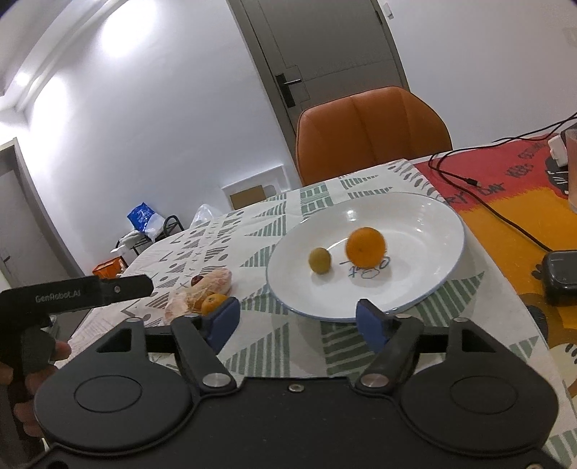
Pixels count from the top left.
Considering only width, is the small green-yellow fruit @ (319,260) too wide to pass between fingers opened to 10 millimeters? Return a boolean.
True
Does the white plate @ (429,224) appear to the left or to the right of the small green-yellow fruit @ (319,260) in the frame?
right
